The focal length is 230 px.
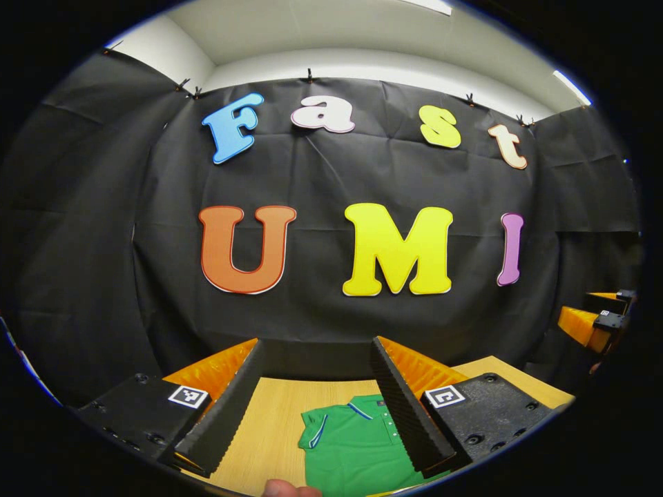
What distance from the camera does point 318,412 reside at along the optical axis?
1.310ft

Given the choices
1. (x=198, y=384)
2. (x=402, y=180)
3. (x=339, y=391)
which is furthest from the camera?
(x=402, y=180)

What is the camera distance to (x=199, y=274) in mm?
545

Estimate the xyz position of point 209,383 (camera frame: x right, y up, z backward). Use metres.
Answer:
(-0.056, -0.072, -0.074)

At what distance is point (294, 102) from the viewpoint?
2.074 feet

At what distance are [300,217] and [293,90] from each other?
0.608m

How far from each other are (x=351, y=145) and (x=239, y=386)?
2.321ft

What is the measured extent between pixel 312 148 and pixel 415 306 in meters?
0.620

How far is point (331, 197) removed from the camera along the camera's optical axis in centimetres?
60.1

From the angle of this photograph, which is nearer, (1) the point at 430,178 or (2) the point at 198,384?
(2) the point at 198,384

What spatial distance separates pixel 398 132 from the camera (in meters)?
0.644

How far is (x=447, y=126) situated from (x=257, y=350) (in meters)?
0.965

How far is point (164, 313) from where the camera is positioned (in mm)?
513

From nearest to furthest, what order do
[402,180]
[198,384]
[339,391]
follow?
1. [198,384]
2. [339,391]
3. [402,180]

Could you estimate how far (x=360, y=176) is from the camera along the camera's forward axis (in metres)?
0.614

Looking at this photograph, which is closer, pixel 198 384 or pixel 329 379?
pixel 198 384

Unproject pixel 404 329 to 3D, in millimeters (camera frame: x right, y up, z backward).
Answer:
(218, -271, -591)

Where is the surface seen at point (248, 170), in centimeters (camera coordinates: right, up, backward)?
(-25.0, 27.2, -59.9)

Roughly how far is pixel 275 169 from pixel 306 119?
0.247 meters

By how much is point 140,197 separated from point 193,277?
368mm

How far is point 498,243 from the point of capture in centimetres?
60.4

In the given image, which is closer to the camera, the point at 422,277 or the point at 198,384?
the point at 198,384

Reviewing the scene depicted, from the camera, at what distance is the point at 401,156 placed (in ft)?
2.078
